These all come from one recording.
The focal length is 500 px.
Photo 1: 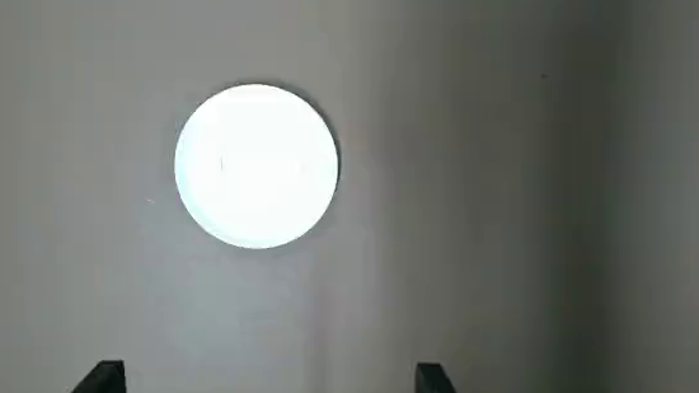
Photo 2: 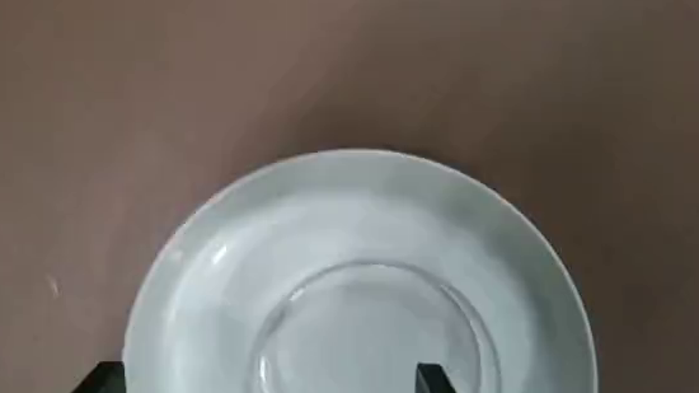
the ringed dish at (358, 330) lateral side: right
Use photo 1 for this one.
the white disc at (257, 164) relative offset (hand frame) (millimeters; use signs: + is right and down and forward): -48, -50, 423
